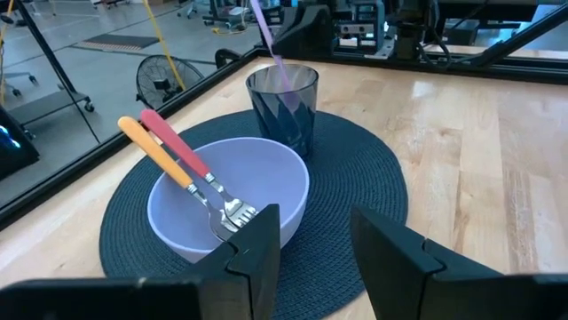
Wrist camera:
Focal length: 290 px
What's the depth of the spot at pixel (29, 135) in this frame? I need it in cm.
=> 223.6 cm.
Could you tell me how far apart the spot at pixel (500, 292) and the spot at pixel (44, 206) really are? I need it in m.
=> 0.475 m.
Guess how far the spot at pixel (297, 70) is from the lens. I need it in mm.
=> 365 mm.
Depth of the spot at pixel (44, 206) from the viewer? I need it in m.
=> 0.367 m.
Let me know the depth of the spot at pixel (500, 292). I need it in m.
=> 0.040 m.
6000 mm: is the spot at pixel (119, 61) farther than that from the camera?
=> No.
